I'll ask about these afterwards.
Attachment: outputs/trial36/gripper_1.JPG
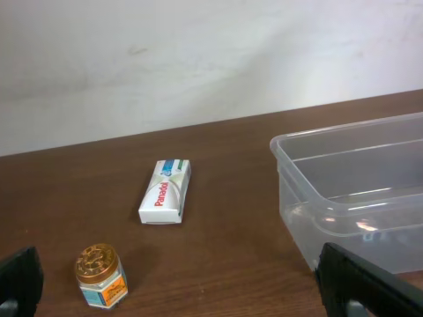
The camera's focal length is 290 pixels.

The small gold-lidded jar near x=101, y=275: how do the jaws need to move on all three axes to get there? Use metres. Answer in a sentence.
Getting the fingertips onto the small gold-lidded jar near x=101, y=275 requires moving 0.070 m to the left, 0.128 m down and 0.107 m forward.
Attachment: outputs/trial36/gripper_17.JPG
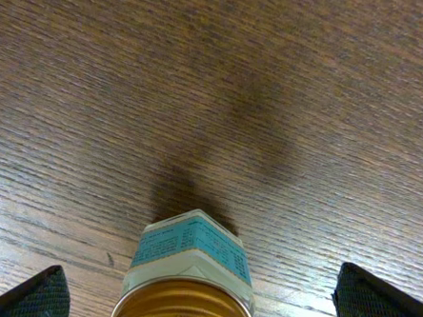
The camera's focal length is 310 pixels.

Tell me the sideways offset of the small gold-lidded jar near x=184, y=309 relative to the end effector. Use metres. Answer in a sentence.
The arm's lateral step to align the jaws with the small gold-lidded jar near x=184, y=309 is 0.004 m to the left.
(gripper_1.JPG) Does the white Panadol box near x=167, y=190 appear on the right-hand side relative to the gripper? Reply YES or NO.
NO
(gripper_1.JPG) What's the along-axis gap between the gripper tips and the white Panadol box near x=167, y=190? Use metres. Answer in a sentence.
Along the tool axis, the white Panadol box near x=167, y=190 sits beyond the tool tip by 0.250 m.
